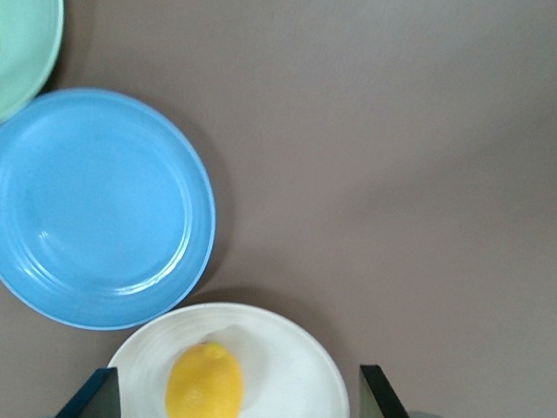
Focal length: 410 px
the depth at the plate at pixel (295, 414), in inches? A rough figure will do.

14 inches

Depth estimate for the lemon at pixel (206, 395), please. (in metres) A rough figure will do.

0.30 metres

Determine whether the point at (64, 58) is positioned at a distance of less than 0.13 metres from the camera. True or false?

False

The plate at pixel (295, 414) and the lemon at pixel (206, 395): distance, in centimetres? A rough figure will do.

10 centimetres

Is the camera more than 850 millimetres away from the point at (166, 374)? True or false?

False

